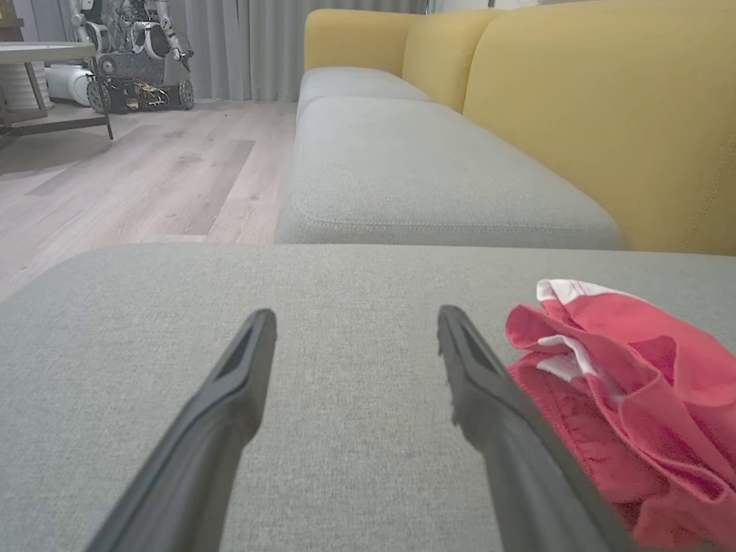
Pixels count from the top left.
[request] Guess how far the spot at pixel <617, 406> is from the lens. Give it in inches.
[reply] 7.2in
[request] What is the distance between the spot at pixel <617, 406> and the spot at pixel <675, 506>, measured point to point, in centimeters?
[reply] 4.4cm
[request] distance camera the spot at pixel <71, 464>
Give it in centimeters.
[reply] 20.5cm
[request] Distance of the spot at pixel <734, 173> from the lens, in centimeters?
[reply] 57.1cm
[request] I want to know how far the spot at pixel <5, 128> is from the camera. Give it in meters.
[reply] 1.785m
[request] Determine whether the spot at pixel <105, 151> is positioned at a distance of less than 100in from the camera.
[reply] yes
